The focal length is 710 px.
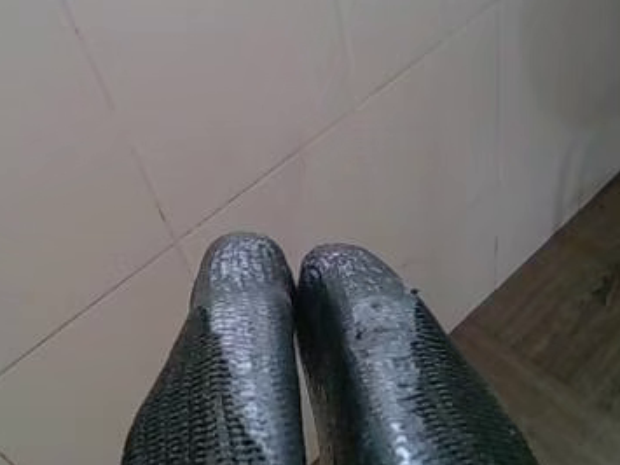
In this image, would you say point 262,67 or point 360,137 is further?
point 360,137

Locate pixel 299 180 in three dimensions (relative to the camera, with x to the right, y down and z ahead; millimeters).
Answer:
(-9, -43, 596)

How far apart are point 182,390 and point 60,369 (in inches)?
19.71

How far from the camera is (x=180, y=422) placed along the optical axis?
62 millimetres

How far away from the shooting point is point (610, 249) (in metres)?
0.97

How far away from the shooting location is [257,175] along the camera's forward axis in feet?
1.83

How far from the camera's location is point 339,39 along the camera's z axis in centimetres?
53.8

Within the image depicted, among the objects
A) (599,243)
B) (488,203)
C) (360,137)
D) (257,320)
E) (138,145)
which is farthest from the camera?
(599,243)

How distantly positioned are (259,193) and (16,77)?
231mm

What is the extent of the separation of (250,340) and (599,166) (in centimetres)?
101.4

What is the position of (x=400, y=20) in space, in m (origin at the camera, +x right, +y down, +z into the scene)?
(0.074, -0.172, 0.575)

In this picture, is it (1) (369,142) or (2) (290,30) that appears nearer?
(2) (290,30)

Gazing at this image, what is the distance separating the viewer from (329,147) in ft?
1.96

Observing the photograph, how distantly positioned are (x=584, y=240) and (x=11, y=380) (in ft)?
2.50

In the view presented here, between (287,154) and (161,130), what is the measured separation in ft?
0.41

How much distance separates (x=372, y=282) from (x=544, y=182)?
88.4 centimetres

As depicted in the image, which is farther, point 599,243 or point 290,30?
point 599,243

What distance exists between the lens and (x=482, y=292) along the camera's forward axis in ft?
3.17

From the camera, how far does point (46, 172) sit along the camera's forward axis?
16.86 inches

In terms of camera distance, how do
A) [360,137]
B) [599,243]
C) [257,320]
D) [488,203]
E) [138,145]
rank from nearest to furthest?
[257,320]
[138,145]
[360,137]
[488,203]
[599,243]

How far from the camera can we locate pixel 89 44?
1.320ft

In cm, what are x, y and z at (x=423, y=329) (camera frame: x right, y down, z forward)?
(1.1, 1.0, 7.1)

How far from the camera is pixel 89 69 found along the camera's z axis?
41.1 cm
